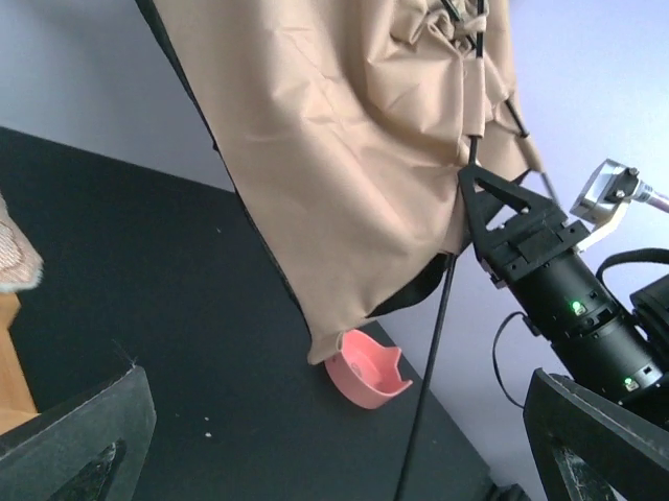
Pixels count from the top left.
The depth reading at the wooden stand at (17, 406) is twelve inches.
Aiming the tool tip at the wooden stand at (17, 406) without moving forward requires nine inches to the left and six inches down.
